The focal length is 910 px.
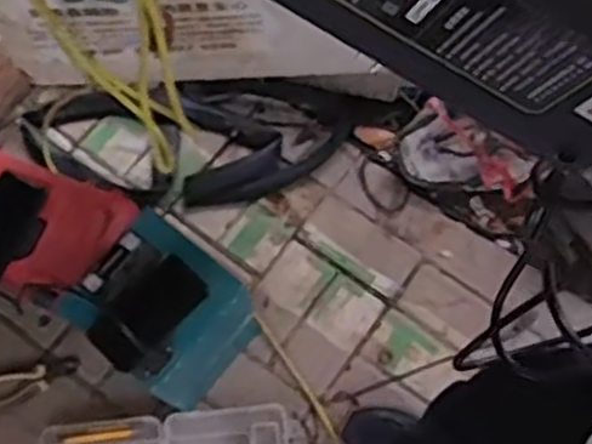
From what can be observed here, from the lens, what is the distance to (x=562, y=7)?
0.992 feet

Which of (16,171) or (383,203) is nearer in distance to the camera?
(16,171)

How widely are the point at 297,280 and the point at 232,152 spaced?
251mm

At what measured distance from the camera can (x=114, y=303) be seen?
115.2 cm

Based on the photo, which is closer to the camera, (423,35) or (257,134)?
(423,35)

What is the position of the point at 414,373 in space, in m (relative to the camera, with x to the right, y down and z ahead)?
(0.190, 0.242, 1.446)

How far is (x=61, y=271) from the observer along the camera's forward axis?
52.36 inches

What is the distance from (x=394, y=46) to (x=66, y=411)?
3.884ft

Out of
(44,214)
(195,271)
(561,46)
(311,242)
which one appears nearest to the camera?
(561,46)

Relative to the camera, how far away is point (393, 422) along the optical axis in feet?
4.532

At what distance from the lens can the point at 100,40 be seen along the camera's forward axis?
111.4 centimetres

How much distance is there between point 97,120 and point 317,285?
472mm

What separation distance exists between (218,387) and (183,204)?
310 millimetres

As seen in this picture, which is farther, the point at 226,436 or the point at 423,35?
the point at 226,436

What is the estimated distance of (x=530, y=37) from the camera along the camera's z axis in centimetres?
31.9

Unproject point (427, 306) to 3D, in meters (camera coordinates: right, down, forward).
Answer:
(0.215, 0.138, 1.474)

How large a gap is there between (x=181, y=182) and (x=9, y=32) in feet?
1.532

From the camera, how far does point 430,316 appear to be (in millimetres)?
1468

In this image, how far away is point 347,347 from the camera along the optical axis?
57.21 inches

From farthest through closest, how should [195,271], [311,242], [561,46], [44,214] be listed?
[311,242] → [44,214] → [195,271] → [561,46]

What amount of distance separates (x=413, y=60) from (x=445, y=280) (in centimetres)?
117.1

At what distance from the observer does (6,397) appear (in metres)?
1.397

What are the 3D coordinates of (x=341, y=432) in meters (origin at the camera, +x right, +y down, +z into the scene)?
(0.069, 0.318, 1.363)
